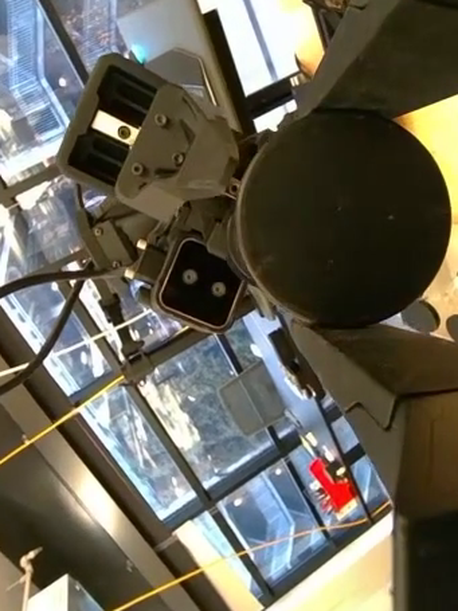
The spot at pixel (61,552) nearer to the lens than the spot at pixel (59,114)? No.
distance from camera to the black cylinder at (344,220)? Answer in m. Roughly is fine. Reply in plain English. That's 0.1 meters.
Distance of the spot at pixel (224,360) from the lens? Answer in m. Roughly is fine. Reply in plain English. 3.7 meters or so.
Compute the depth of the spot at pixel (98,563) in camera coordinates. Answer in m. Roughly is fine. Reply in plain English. The spot at pixel (98,563) sits about 3.6 meters away.
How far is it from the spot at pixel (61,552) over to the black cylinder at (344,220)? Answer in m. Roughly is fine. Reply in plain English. They're about 4.1 meters apart.
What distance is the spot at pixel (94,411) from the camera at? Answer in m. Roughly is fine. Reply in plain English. 3.5 meters or so.
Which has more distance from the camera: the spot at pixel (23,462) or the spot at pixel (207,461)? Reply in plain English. The farther one is the spot at pixel (207,461).
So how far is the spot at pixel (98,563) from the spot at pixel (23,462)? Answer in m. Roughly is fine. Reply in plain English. I get 1.1 meters.
